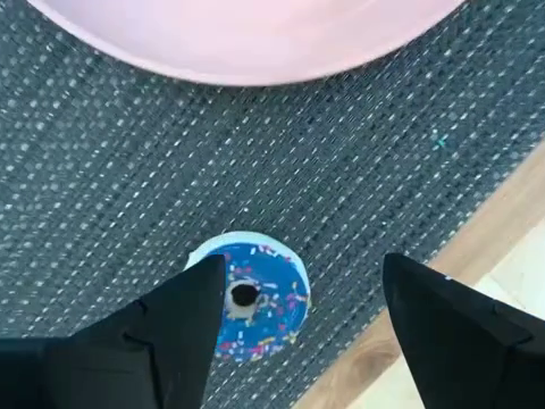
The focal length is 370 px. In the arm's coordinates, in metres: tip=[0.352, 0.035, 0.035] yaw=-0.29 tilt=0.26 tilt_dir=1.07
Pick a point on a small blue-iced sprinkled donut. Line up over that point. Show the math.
Small blue-iced sprinkled donut: pixel (250, 297)
Going straight down, the gripper lands at: (297, 252)
Gap right in the picture ≈ -0.018 m
Gap up in the picture ≈ -0.016 m
Picture right, in the arm's axes = (cos(yaw), sin(yaw)) = (cos(-0.29), sin(-0.29)) = (0.958, -0.286)
Picture up, in the arm's axes = (-sin(yaw), cos(yaw)) = (0.286, 0.958)
Move = gap right × picture right + gap up × picture up = -0.018 × (0.958, -0.286) + (-0.016) × (0.286, 0.958) = (-0.022, -0.010) m
Target = tip + move = (0.352, 0.035) + (-0.022, -0.010) = (0.330, 0.025) m
Distance to move = √((-0.022)² + (-0.010)²) = 0.024 m
Lined up to begin with (within 0.02 m)? 0.024 ≥ 0.02, so no
